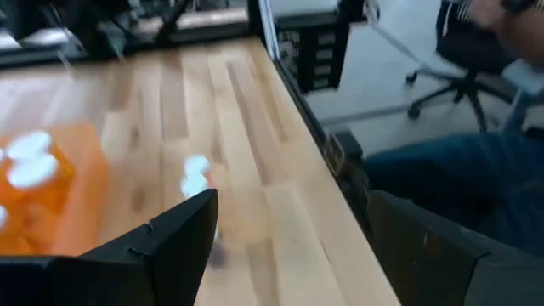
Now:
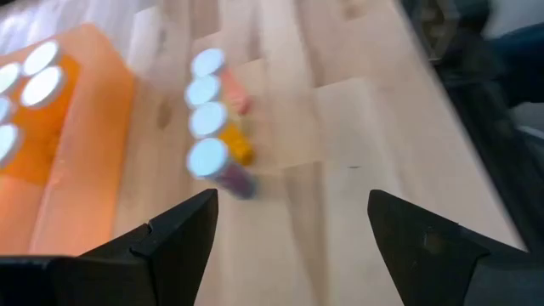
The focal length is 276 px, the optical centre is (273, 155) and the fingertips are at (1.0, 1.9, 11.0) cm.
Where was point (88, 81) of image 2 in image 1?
[79, 169]
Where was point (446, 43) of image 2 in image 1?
[340, 166]
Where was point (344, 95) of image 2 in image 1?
[284, 193]
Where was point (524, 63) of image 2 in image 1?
[380, 180]
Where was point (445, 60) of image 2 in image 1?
[341, 177]
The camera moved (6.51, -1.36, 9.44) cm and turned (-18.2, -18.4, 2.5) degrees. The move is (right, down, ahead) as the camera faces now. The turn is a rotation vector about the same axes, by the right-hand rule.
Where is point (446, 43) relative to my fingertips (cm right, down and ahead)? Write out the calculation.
In image 1: (340, 166)
Lens distortion: small, but the point shifts too little to triangulate reliably
Depth by eye ≈ 19.1 cm
Right of the camera = (x − centre x) × depth / focal length = (446 − 273) × 19.1 / 276 = 12.0 cm
Down from the camera = (y − centre y) × depth / focal length = (43 − 155) × 19.1 / 276 = -7.8 cm
Offset = (right, down, depth) − fingertips = (12.0, -7.8, 19.1) − (1.0, 1.9, 11.0) = (11.0, -9.7, 8.1) cm
Would the fingertips close on that exact spot? no
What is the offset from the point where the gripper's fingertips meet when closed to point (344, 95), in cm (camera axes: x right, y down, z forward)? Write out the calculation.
In image 1: (284, 193)
Lens distortion: small
Without the rotation = (284, 193) rotated by (18.2, 18.4, -2.5) degrees = (378, 101)
Shift in x = 378 − 344 = 34 px
Pixels from centre = 378 − 273 = 105 px
Depth = (focal length × move right − pixels from centre × move ahead) / shift = (276 × 6.51 − 105 × 9.44) / 34 = (1796.76 − 991.2) / 34 = 805.56 / 34 = 23.7 cm
Right of the camera = (x − centre x) × depth / focal length = (344 − 273) × 23.7 / 276 = 6.1 cm
Down from the camera = (y − centre y) × depth / focal length = (95 − 155) × 23.7 / 276 = -5.2 cm
Offset = (right, down, depth) − fingertips = (6.1, -5.2, 23.7) − (1.0, 1.9, 11.0) = (5.1, -7.1, 12.7) cm
Would the fingertips close on that exact spot? no
